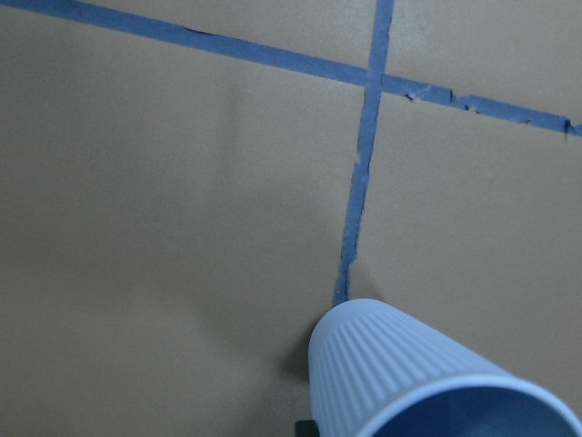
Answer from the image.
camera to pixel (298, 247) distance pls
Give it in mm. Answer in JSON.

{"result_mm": 225}

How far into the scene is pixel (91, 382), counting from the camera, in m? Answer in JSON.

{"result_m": 0.206}

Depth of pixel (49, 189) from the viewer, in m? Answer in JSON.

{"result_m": 0.202}

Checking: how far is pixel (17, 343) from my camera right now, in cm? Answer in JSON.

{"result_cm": 19.9}

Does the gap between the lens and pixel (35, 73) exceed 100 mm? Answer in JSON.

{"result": true}

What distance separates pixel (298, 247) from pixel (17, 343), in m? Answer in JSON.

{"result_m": 0.143}

